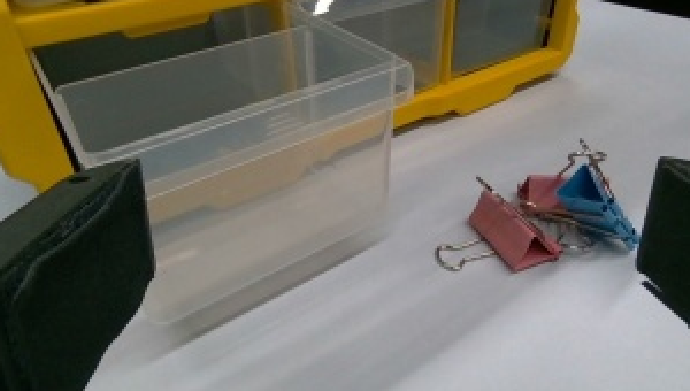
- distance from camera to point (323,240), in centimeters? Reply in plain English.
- The camera depth at point (323,240) is 22.6cm.
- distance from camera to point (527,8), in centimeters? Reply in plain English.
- The camera depth at point (527,8) is 37.4cm.
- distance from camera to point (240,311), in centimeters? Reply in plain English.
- The camera depth at point (240,311) is 22.3cm.
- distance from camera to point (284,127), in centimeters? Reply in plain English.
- The camera depth at point (284,127) is 16.6cm.
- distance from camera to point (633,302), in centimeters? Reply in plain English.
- The camera depth at point (633,302) is 21.7cm.
